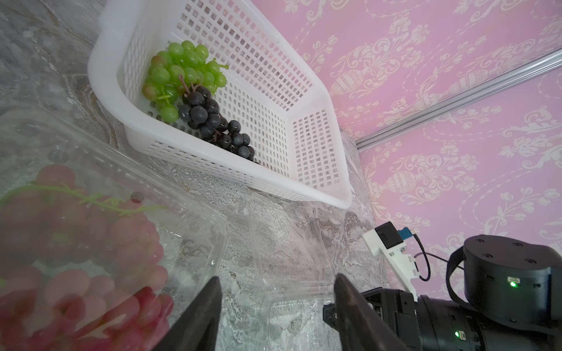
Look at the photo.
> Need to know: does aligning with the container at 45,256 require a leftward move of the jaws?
yep
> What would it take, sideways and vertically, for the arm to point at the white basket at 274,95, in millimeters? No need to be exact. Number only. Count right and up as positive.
-10, 36
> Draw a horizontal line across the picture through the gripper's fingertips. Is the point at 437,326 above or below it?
below
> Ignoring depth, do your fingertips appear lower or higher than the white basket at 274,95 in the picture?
lower
